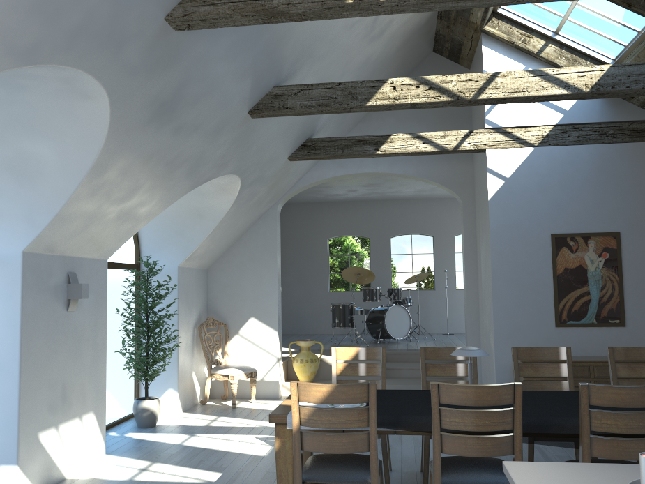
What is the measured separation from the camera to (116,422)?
275 inches

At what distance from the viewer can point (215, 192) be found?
282 inches

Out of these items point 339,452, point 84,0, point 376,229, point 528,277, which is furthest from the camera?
point 376,229

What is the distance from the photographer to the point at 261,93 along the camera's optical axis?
5.45 metres

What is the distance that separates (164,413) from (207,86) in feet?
14.8

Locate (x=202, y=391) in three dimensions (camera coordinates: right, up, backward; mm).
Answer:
(-1645, -2051, -8468)

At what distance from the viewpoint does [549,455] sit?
553 centimetres

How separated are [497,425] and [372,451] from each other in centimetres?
66

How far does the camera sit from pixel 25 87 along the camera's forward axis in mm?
3671

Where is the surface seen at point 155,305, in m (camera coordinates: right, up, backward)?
(-1.88, -0.71, -6.90)

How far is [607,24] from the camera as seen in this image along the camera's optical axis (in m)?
6.37

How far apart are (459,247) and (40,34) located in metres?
11.5

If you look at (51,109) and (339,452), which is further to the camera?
(51,109)

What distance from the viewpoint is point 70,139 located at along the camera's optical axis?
417cm

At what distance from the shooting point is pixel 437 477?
328cm

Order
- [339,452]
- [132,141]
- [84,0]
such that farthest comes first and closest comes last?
1. [132,141]
2. [339,452]
3. [84,0]

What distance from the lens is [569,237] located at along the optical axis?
23.0 ft

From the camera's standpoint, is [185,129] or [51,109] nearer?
[51,109]

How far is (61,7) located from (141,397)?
507 centimetres

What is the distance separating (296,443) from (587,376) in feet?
14.3

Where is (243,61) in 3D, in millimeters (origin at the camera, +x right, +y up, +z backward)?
(-608, 1390, -4747)

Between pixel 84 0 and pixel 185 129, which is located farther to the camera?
pixel 185 129

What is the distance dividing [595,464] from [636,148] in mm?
5755
